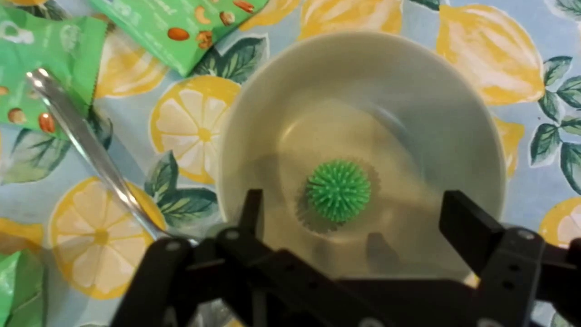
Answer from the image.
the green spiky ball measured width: 38mm.
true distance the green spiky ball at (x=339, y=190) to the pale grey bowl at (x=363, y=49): 81mm.
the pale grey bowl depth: 184mm.
